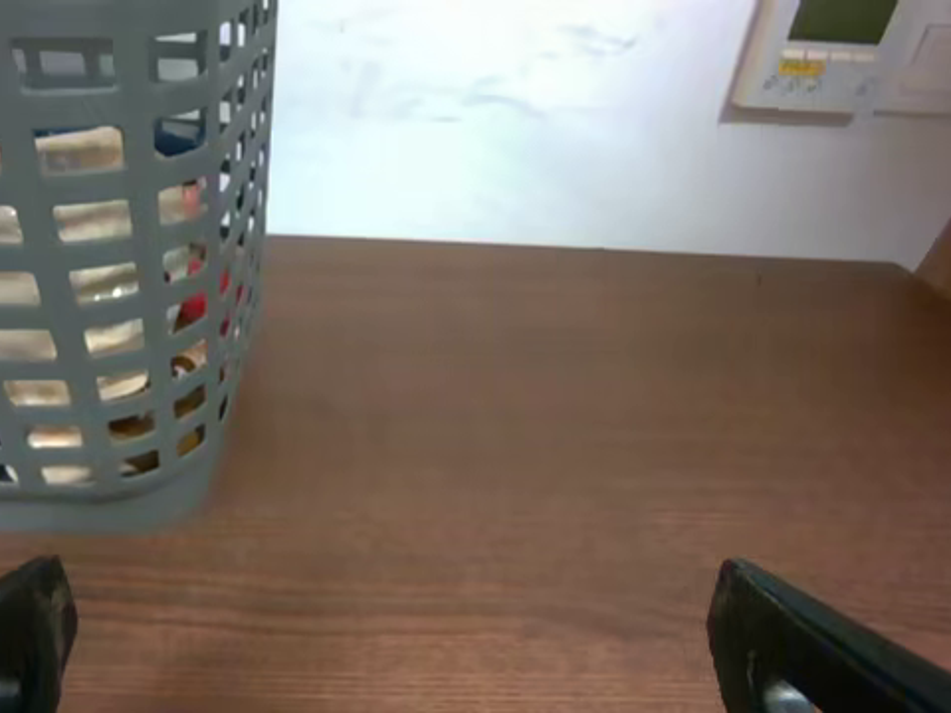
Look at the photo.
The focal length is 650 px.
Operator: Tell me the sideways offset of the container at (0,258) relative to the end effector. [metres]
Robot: 0.120 m left, more or less.
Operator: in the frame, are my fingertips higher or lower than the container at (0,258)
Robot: The fingertips are lower in the frame.
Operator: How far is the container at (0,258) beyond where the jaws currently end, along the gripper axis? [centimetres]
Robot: That'd be 11.7 cm.
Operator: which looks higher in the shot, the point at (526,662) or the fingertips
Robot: In the shot, the fingertips appear higher than the point at (526,662).
